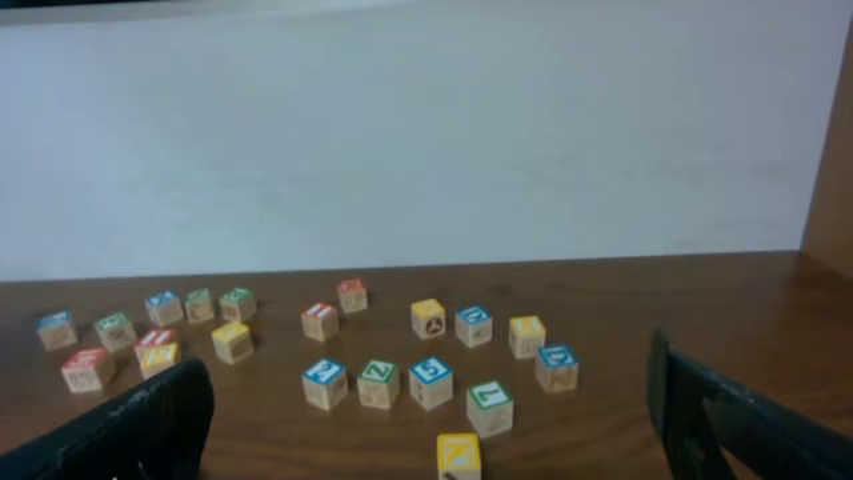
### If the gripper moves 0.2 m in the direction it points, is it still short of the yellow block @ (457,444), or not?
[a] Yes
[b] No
b

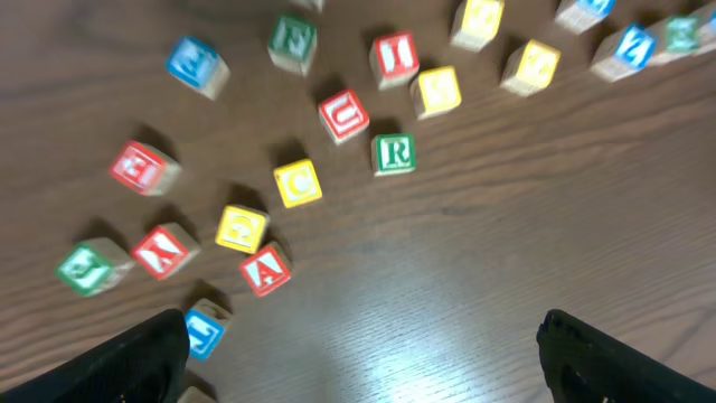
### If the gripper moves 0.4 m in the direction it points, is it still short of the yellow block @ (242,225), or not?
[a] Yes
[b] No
b

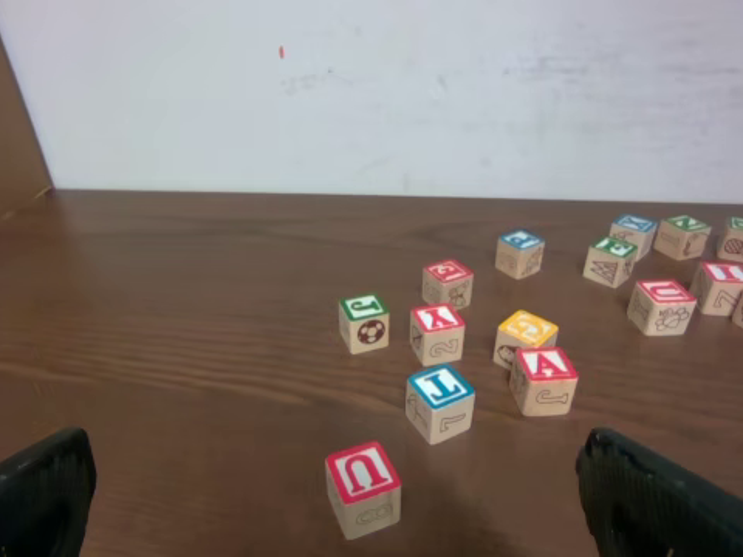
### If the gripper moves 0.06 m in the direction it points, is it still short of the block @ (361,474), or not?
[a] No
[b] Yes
b

